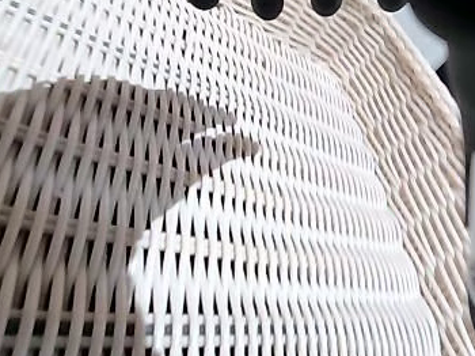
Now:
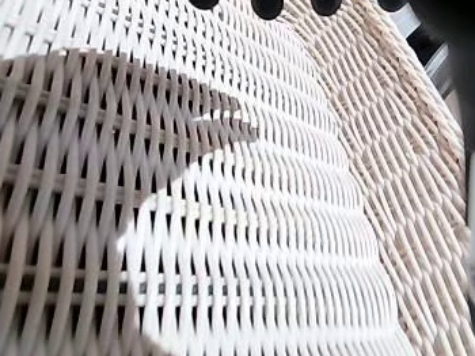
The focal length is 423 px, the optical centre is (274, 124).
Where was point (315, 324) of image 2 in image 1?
out of view
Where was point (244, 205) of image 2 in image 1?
[282, 245]
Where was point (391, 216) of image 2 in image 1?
[428, 250]
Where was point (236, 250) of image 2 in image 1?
[275, 288]
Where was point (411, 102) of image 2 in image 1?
[445, 136]
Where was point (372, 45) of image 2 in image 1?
[405, 80]
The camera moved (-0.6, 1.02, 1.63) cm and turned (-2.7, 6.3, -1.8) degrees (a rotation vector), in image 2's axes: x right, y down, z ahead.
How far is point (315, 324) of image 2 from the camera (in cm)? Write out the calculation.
In image 1: out of view, so can't triangulate
Depth ≈ 15.0 cm
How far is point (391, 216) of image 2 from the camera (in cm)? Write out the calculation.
In image 1: (428, 250)
Lens distortion: small
Corrected for the turn = (428, 250) rotated by (2.7, -6.3, 1.8) degrees = (372, 229)
Shift in x = 372 - 391 = -19 px
Pixels from centre = 372 - 274 = 98 px
Depth = (focal length × move right - pixels from centre × move ahead) / shift = (423 × (-0.6) - 98 × 1.63) / (-19) = (-253.8 - 159.74) / (-19) = -413.54 / (-19) = 21.8 cm
